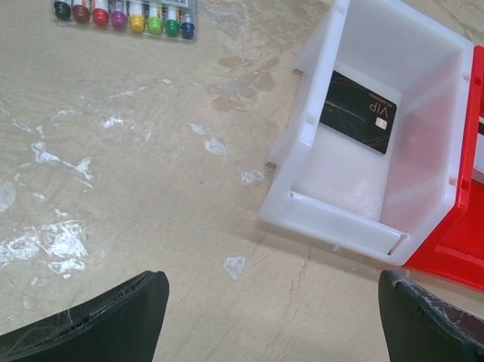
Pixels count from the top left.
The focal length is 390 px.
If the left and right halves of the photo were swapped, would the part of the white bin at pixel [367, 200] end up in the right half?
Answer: no
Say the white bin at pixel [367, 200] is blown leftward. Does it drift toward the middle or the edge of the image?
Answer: the middle
